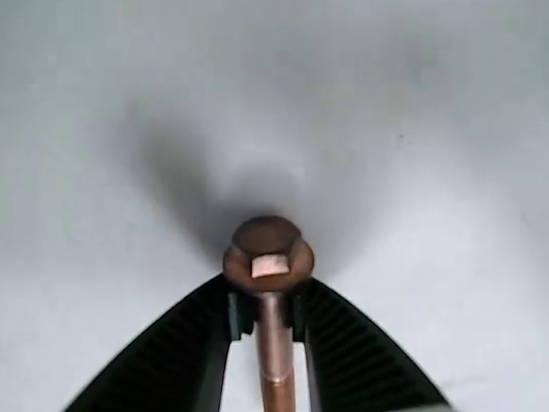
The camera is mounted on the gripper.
Euclidean distance the surface at <473, 7> to the copper bolt at <271, 331>:
3.6 inches.
the copper bolt at <271, 331> observed depth:
4.9 inches.
the surface at <473, 7> range from camera:
4.0 inches.
the surface at <71, 337> depth value:
6.3 inches.
d(the surface at <71, 337>, the surface at <428, 180>):
5.0 inches.
the surface at <227, 169> distance from the surface at <123, 254>:
1.7 inches.
viewer distance to the surface at <277, 410>:
5.5 inches.
